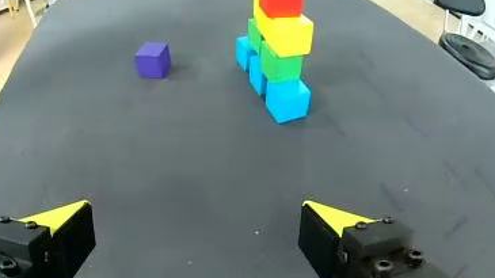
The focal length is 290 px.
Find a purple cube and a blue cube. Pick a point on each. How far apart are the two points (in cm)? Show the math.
Purple cube: pixel (153, 54), depth ≈ 30.9 cm
Blue cube: pixel (286, 101), depth ≈ 24.4 cm
Gap across the image ≈ 13.8 cm
Depth gap = 30.9 - 24.4 = 6.5 cm
Distance = √(gap across the image² + depth gap²) = √(13.8² + 6.5²) = 15.3 cm
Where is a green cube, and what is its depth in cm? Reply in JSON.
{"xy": [281, 68], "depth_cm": 24.0}
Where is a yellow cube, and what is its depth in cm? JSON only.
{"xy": [286, 34], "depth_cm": 22.0}
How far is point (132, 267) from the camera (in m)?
0.163
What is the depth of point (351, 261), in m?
0.062
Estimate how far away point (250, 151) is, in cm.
23.5
